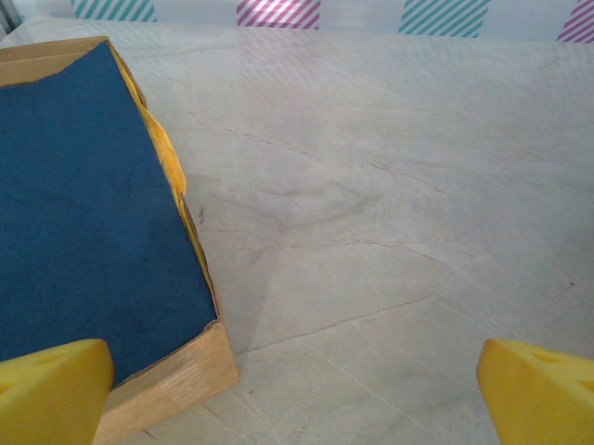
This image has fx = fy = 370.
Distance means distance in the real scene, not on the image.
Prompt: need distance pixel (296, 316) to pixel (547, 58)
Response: about 36.6 cm

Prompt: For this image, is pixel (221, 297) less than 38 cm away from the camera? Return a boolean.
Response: true

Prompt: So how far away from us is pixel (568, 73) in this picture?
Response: about 33.2 cm

